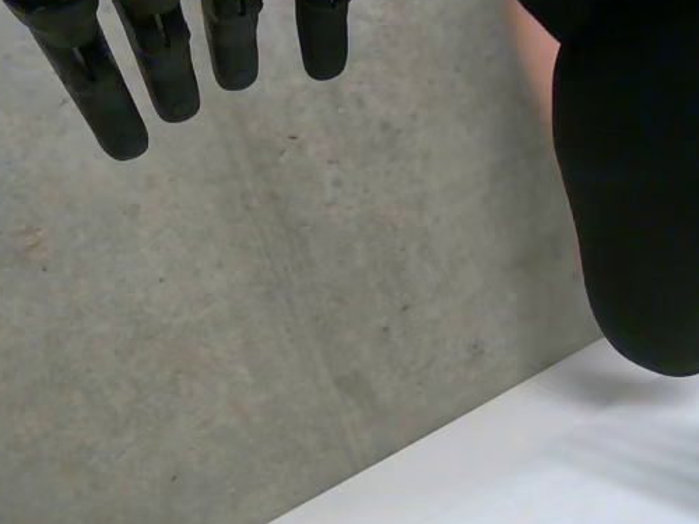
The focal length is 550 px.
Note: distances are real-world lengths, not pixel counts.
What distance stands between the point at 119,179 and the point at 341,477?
1.475ft

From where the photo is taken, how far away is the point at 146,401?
0.616m

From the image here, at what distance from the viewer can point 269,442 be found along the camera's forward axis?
2.162 feet

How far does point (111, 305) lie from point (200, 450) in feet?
0.648

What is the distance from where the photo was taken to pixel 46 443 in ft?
1.903

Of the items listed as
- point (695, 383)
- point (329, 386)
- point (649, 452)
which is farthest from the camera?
point (329, 386)

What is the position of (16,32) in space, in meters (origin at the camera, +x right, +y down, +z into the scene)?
(-0.366, -0.252, 0.597)

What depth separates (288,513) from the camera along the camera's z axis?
25.81 inches

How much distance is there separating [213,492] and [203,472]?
0.026 meters

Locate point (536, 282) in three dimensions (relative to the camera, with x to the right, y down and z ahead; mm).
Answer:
(270, 31, 799)

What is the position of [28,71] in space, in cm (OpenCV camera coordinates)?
(-35.3, -21.0, 59.8)

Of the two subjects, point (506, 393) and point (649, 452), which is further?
point (506, 393)

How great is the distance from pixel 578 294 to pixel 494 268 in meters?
0.150

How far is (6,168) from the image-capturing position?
58.5 centimetres

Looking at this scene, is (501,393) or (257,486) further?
(501,393)

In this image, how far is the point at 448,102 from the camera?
77.0 centimetres

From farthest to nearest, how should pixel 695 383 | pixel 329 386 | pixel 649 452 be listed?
pixel 329 386
pixel 695 383
pixel 649 452

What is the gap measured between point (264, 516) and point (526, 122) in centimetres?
64.6

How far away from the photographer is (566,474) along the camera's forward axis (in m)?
0.508

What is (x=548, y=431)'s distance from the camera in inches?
23.86

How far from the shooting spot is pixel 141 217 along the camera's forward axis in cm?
62.8

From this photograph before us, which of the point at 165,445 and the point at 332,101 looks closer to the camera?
the point at 165,445

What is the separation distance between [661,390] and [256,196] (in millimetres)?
511
